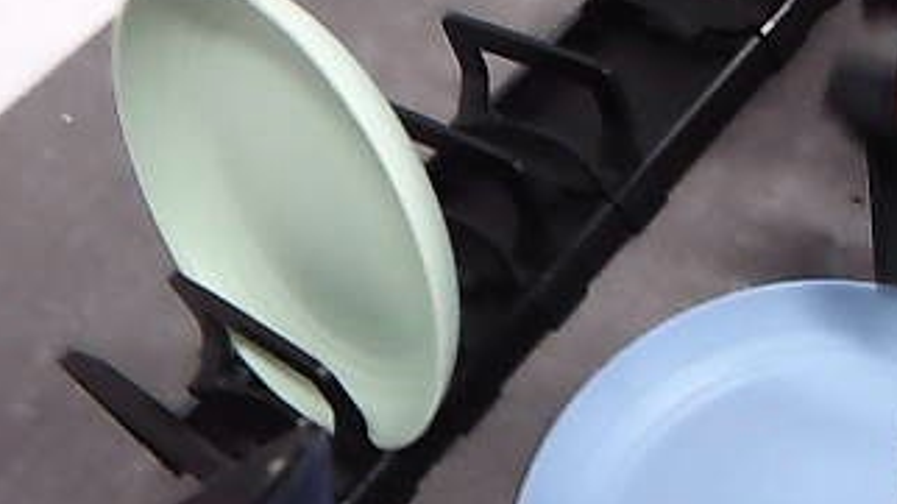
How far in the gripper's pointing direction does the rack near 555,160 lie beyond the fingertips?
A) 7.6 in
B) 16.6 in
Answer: B
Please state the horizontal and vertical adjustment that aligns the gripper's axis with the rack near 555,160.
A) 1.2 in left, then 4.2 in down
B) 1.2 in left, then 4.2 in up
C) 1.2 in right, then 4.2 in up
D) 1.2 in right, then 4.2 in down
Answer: A
